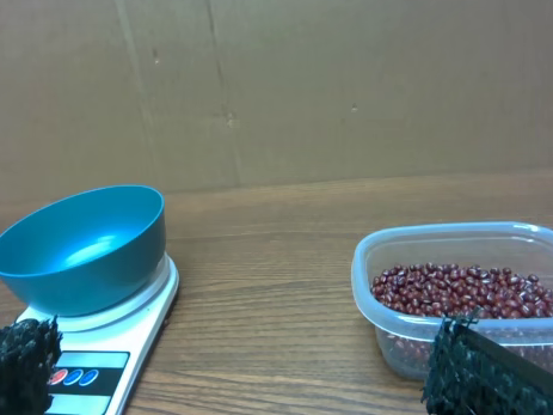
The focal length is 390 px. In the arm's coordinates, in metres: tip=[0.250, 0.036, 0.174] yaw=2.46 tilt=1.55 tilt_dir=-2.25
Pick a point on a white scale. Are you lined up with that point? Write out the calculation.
White scale: at (111, 336)
Going straight down, the gripper lands: below the picture
Gap right in the picture ≈ -0.148 m
Gap up in the picture ≈ 0.184 m
Picture right, in the arm's axes = (cos(yaw), sin(yaw)) = (cos(2.46), sin(2.46)) = (-0.777, 0.630)
Picture up, in the arm's axes = (-sin(yaw), cos(yaw)) = (-0.630, -0.777)
Move = gap right × picture right + gap up × picture up = -0.148 × (-0.777, 0.630) + 0.184 × (-0.630, -0.777) = (-0.001, -0.236) m
Goal = tip + move = (0.250, 0.036) + (-0.001, -0.236) = (0.249, -0.200) m
Length of the move = √((-0.001)² + (-0.236)²) = 0.236 m
Lined up (within 0.02 m)? 0.236 ≥ 0.02, so no
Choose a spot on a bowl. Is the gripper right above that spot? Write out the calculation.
Bowl: at (61, 272)
Going straight down, the gripper lands: below the picture
Gap right in the picture ≈ -0.161 m
Gap up in the picture ≈ 0.177 m
Picture right, in the arm's axes = (cos(yaw), sin(yaw)) = (cos(2.46), sin(2.46)) = (-0.777, 0.630)
Picture up, in the arm's axes = (-sin(yaw), cos(yaw)) = (-0.630, -0.777)
Move = gap right × picture right + gap up × picture up = -0.161 × (-0.777, 0.630) + 0.177 × (-0.630, -0.777) = (0.014, -0.239) m
Goal = tip + move = (0.250, 0.036) + (0.014, -0.239) = (0.264, -0.203) m
Length of the move = √(0.014² + (-0.239)²) = 0.239 m
Lined up (within 0.02 m)? 0.239 ≥ 0.02, so no
